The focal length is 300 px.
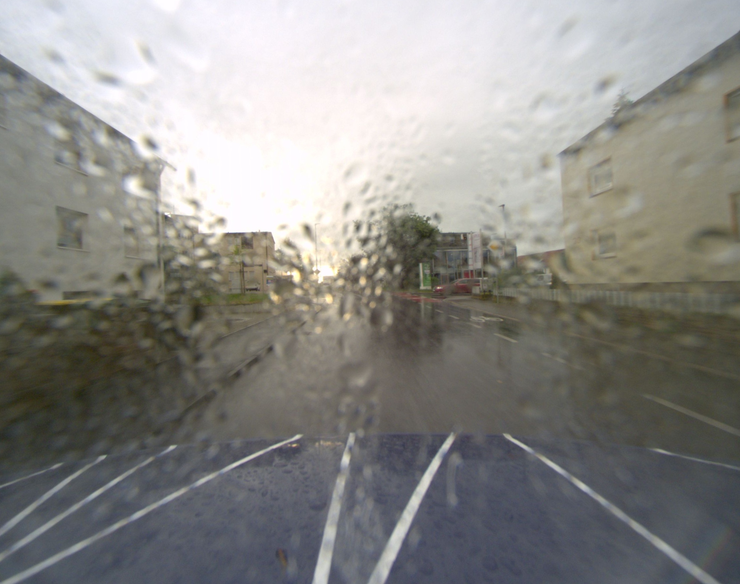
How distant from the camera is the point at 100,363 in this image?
4256mm

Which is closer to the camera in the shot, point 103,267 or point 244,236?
point 103,267

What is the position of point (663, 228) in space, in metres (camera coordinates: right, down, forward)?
(9.97, -2.19, 10.81)

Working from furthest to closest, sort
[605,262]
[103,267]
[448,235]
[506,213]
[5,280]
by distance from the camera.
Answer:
[448,235] → [506,213] → [605,262] → [103,267] → [5,280]

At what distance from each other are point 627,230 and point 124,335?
16.1 metres

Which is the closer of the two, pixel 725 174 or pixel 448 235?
pixel 725 174

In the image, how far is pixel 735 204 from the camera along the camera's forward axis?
8865 millimetres

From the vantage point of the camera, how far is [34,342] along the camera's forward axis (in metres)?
3.07

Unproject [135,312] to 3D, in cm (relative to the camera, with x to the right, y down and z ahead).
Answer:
(-425, 36, 516)

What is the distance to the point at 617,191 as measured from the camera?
12535 millimetres

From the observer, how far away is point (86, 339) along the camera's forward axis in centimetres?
488

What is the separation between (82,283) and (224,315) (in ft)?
17.0

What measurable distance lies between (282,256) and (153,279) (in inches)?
669

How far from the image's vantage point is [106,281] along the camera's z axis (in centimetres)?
1049

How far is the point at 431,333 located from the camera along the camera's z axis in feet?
27.7

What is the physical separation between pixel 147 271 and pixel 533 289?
16115mm

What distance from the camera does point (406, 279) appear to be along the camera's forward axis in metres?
36.4

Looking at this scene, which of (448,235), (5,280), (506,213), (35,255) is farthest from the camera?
(448,235)

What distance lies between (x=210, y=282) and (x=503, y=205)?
62.3 feet

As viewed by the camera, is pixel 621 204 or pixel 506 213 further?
pixel 506 213

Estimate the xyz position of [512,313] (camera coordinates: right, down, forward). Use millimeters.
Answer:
(5214, 767, 11458)

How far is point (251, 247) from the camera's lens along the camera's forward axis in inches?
2201

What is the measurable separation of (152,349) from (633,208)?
52.1 feet
